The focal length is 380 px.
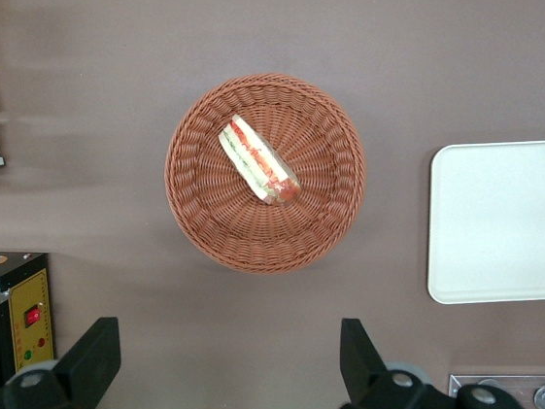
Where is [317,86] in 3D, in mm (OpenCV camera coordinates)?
(62, -165, 529)

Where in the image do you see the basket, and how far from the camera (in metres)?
(190, 208), 0.579 metres

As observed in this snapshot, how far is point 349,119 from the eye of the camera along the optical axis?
0.536 m

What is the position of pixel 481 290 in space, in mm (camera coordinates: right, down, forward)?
(352, 146, 643)

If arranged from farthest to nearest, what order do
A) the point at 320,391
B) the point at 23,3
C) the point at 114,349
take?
1. the point at 320,391
2. the point at 23,3
3. the point at 114,349

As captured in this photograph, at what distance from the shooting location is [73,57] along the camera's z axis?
0.569 m

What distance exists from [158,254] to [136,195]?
0.104 metres

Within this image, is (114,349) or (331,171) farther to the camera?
(331,171)

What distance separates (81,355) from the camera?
117 mm

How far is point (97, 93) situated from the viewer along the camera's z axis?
1.899 ft

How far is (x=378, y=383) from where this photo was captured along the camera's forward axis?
0.346 ft

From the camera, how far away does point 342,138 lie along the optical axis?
0.553 meters

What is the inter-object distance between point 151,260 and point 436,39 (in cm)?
57.2

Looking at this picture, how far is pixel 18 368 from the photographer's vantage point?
1.798 ft

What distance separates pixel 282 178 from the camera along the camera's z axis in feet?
1.580

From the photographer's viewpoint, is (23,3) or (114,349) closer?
(114,349)

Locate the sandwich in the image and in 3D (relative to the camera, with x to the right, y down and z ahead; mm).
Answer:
(258, 159), at (-18, -59, 497)

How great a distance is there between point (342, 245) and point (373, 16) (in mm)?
358

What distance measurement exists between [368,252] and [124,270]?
41.0 cm
